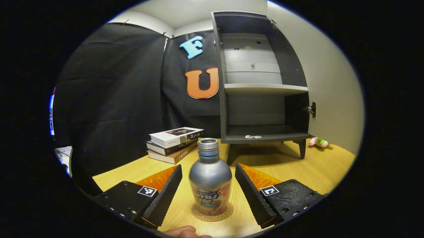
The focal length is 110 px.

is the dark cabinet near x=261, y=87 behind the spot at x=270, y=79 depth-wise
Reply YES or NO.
NO

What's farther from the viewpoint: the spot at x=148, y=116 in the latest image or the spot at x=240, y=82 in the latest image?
Checking the spot at x=148, y=116 in the latest image against the spot at x=240, y=82 in the latest image, the farther from the camera turns out to be the spot at x=148, y=116 in the latest image.

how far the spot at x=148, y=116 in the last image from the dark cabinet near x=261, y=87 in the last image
A straight line from the spot at x=148, y=116 in the last image to the dark cabinet near x=261, y=87 in the last image would be 82.4cm long.

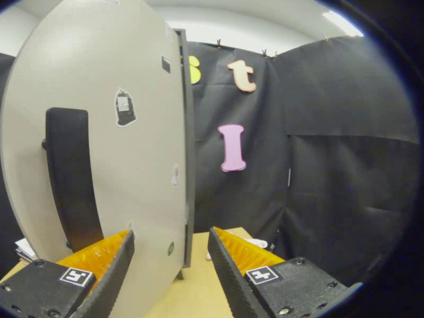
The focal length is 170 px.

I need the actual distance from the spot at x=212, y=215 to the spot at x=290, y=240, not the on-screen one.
Measured in 3D, the distance from the spot at x=212, y=215 to the spot at x=290, y=240 is 55.1cm.

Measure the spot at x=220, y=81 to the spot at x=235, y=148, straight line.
The spot at x=235, y=148 lies at a distance from the spot at x=220, y=81 of about 38.7cm.

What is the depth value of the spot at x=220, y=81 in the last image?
The spot at x=220, y=81 in the last image lies at roughly 78.3cm from the camera.

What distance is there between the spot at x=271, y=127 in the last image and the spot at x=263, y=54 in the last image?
The distance from the spot at x=271, y=127 in the last image to the spot at x=263, y=54 in the last image is 55.6cm.

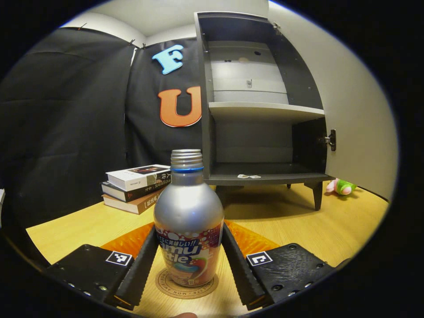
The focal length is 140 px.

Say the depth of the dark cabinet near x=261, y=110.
From the lens, the dark cabinet near x=261, y=110 is about 32.4cm away.

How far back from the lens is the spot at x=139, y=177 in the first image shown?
The camera sees the spot at x=139, y=177 in the first image shown at a depth of 26.2cm.

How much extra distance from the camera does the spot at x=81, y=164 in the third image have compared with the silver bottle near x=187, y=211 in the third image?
Measured from the camera, the spot at x=81, y=164 in the third image sits behind the silver bottle near x=187, y=211 in the third image by 43.8cm.

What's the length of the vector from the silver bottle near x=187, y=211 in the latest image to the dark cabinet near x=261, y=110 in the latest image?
A string stretched from the silver bottle near x=187, y=211 in the latest image to the dark cabinet near x=261, y=110 in the latest image would measure 32.8cm.

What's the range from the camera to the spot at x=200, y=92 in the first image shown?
Measured from the camera, the spot at x=200, y=92 in the first image shown is 80.4cm away.

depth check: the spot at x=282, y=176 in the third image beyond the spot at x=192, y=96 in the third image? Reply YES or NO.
NO

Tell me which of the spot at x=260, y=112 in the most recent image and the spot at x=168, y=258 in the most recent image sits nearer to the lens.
When the spot at x=260, y=112 in the most recent image and the spot at x=168, y=258 in the most recent image are compared by distance to the camera, the closer is the spot at x=168, y=258 in the most recent image.

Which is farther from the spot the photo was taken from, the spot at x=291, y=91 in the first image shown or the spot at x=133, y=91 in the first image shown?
Of the spot at x=291, y=91 in the first image shown and the spot at x=133, y=91 in the first image shown, the one farther from the camera is the spot at x=133, y=91 in the first image shown.

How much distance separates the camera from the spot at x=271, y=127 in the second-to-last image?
The camera is separated from the spot at x=271, y=127 in the second-to-last image by 85.6cm.

